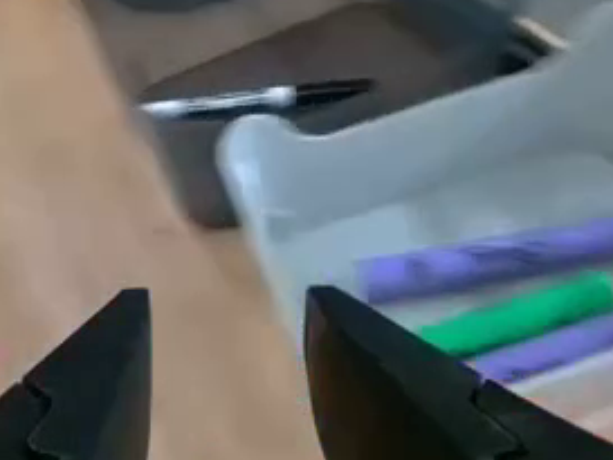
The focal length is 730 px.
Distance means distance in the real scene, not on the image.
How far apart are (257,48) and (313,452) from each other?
0.824ft

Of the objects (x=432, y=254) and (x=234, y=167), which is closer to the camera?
(x=234, y=167)

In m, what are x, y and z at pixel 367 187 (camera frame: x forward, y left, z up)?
(0.346, -0.026, 0.020)

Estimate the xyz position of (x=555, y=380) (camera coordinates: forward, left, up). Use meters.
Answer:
(0.221, -0.067, -0.041)

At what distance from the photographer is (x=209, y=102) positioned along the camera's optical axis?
0.402 metres

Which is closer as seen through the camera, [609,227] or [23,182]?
[609,227]

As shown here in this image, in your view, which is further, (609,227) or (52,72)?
(52,72)

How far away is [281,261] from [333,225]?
0.104ft

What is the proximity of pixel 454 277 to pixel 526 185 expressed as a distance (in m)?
0.073

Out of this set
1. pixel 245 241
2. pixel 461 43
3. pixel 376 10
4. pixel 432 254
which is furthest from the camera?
pixel 376 10

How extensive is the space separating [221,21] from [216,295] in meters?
0.190

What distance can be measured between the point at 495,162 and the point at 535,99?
0.036 meters

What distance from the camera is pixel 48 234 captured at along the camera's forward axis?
359 mm

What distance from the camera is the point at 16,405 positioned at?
0.067 meters

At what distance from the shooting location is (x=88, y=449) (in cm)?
6.1

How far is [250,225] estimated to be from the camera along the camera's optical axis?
10.31 inches

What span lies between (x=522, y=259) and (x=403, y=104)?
0.084m

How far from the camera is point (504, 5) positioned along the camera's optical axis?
371 mm

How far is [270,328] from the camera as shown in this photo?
32.5cm

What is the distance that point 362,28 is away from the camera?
0.453 metres

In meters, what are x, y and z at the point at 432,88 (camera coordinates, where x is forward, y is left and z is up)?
(0.350, -0.056, 0.066)

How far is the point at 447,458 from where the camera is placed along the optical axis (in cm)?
6.7

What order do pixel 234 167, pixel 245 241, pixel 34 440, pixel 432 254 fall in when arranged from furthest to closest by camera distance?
pixel 245 241, pixel 432 254, pixel 234 167, pixel 34 440
